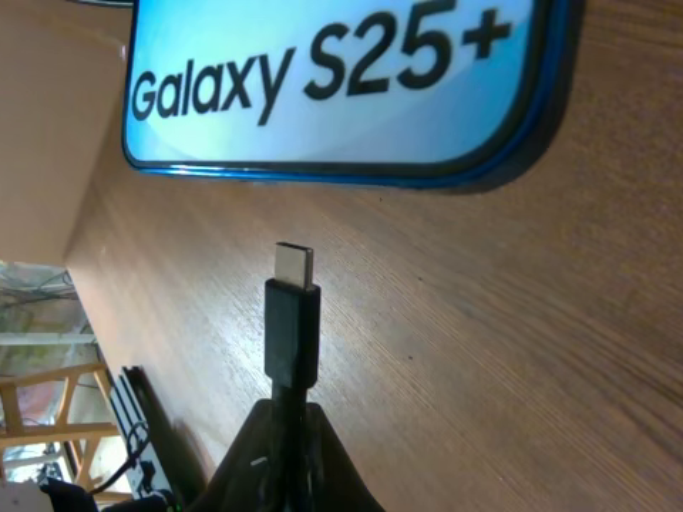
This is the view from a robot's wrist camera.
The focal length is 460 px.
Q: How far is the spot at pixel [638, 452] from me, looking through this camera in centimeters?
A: Roughly 23.9 centimetres.
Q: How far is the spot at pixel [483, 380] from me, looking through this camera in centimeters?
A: Roughly 28.9 centimetres.
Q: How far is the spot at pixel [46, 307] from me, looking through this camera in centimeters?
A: Roughly 211.7 centimetres.
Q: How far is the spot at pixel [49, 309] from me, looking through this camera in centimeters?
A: Roughly 212.9 centimetres.
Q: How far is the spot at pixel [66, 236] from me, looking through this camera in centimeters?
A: Roughly 75.9 centimetres.
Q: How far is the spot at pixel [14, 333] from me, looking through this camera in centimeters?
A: Roughly 201.6 centimetres.
